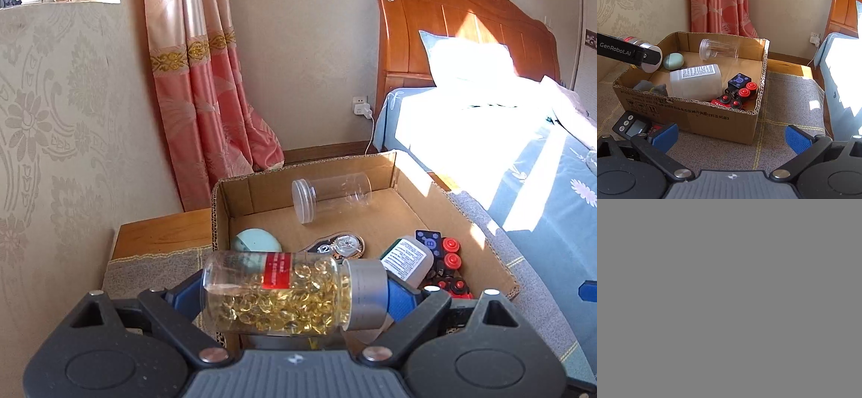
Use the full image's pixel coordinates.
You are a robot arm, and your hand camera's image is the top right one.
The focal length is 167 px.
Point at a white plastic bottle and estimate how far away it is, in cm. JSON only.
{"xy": [695, 78], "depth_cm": 26.0}
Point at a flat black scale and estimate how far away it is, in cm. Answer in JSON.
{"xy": [632, 125], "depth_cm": 25.0}
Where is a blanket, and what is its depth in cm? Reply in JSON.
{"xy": [789, 89], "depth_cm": 36.7}
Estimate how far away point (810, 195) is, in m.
0.042
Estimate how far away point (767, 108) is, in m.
0.321
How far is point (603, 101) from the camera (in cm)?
30.5
